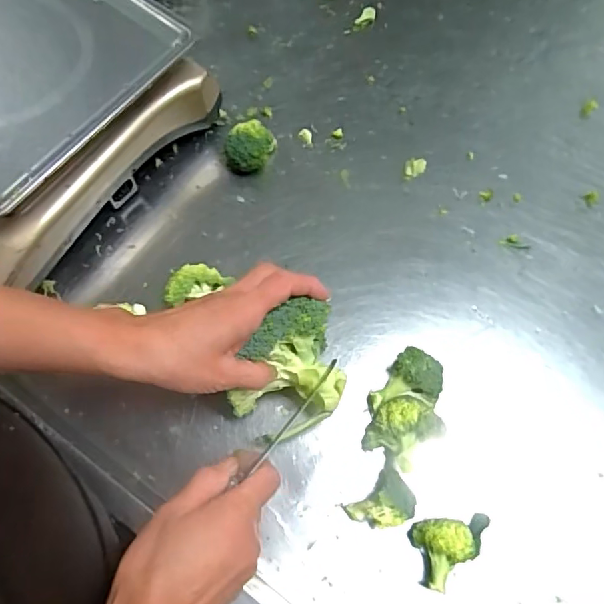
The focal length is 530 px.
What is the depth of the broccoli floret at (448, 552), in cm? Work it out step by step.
Edges: (409, 530), (485, 529)
True span ≈ 6.0 cm
Span in pixels = sqrt((485 - 409)^2 + (530 - 529)^2) = 76 px
Distance from the camera = focal length * true span / span in pixels = 530 * 6.0 / 76 = 41.8 cm
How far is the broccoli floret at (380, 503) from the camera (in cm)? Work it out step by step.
Edges: (349, 518), (398, 473)
True span ≈ 5.3 cm
Span in pixels = sqrt((398 - 349)^2 + (518 - 473)^2) = 67 px
Distance from the camera = focal length * true span / span in pixels = 530 * 5.3 / 67 = 41.9 cm
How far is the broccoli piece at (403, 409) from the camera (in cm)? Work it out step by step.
Edges: (406, 347), (406, 472)
True span ≈ 10.6 cm
Span in pixels = 472 - 347 = 125 px
Distance from the camera = focal length * true span / span in pixels = 530 * 10.6 / 125 = 44.9 cm
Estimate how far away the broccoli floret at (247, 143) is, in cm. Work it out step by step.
Edges: (250, 119), (250, 174)
True span ≈ 5.6 cm
Span in pixels = 174 - 119 = 55 px
Distance from the camera = focal length * true span / span in pixels = 530 * 5.6 / 55 = 54.0 cm
